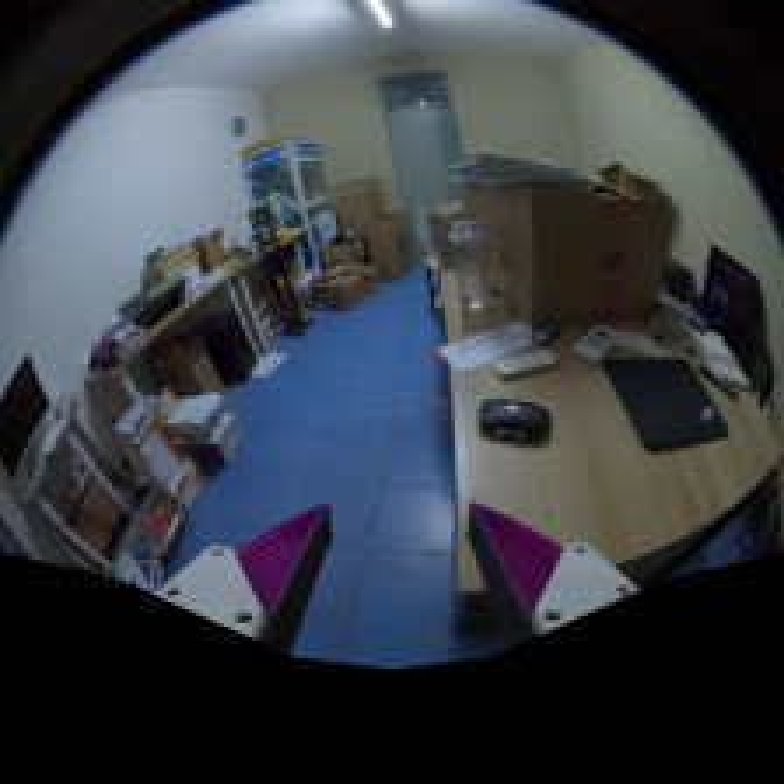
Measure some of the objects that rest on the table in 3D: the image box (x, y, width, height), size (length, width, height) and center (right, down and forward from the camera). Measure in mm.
1. black computer mouse: [480, 399, 73, 42], [96, 46, 32], [166, 39, 385] mm

